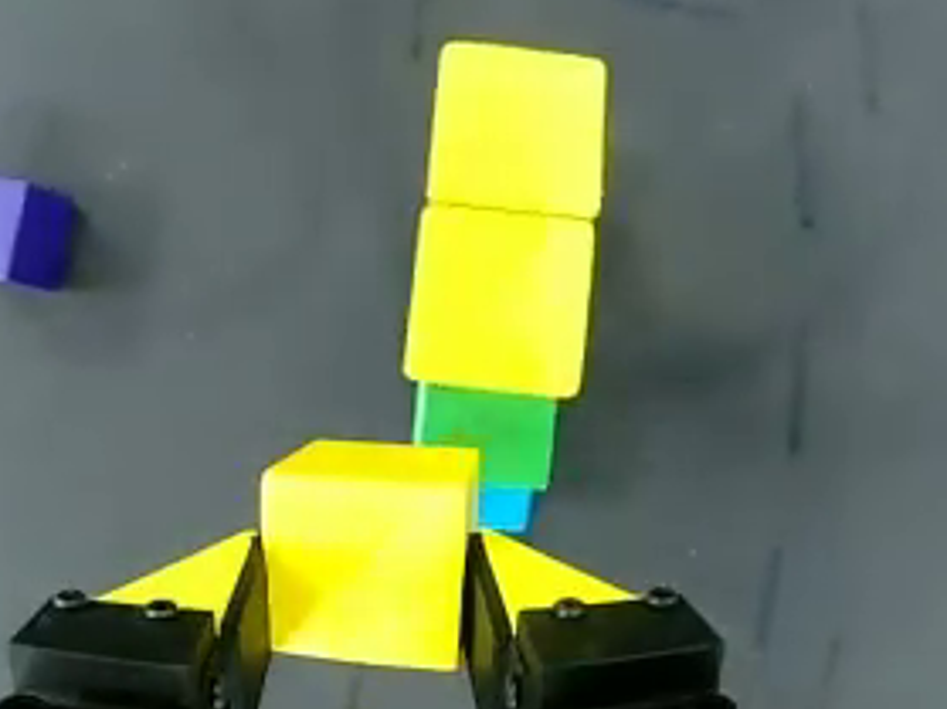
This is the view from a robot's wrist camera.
Does reaching the purple cube seen at (x=11, y=228) with the camera take a longer move than reaching the yellow cube seen at (x=517, y=120)? -> yes
Which is nearer to bumping into the bottom border of the picture: the blue cube seen at (x=500, y=507) or the purple cube seen at (x=11, y=228)? -> the blue cube
Which border of the image, left or right, is nearer to the purple cube seen at (x=11, y=228)? -> left
To move the view from the purple cube seen at (x=11, y=228) over to the green cube seen at (x=510, y=425), should the camera pan right or left? -> right
